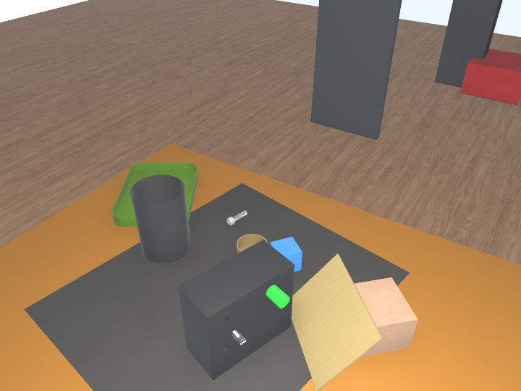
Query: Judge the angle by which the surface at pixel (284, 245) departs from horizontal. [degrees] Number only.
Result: 0
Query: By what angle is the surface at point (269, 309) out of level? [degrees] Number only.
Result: 90
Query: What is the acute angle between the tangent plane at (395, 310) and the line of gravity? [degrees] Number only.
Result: 90
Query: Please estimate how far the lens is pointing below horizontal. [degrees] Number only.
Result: 35
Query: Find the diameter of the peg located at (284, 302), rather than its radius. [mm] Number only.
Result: 19
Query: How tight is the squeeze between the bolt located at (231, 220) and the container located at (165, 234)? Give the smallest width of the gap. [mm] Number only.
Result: 84
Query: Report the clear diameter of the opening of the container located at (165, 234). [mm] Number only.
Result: 87
